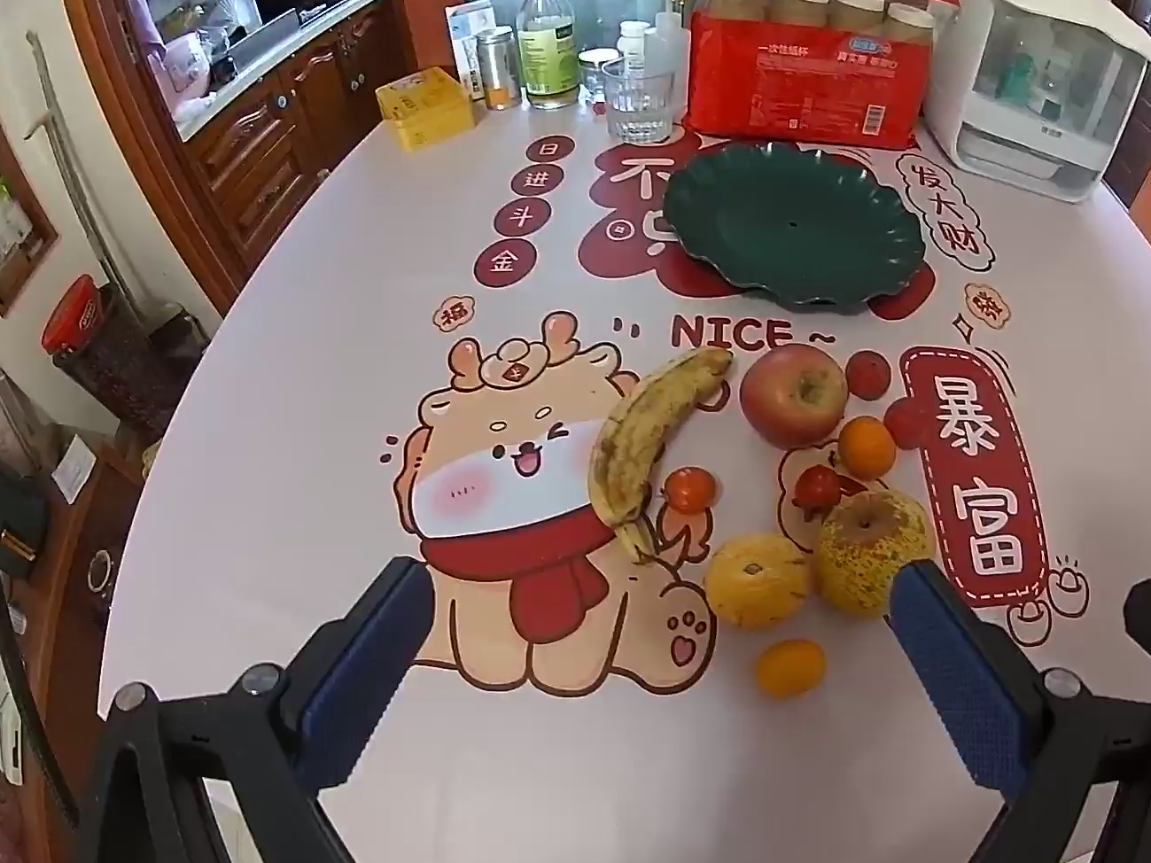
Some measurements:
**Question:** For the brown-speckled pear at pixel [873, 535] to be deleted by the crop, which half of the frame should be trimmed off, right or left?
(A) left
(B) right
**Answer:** B

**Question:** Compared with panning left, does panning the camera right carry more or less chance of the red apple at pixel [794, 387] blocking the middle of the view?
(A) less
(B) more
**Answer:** B

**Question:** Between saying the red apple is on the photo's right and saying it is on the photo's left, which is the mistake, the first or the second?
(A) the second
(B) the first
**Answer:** A

